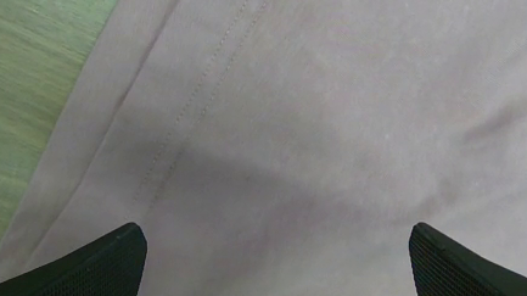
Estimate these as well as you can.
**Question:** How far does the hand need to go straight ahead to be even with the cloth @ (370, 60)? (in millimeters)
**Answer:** 80mm.

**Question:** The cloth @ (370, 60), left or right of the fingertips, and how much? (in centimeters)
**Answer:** 3.8cm to the right.

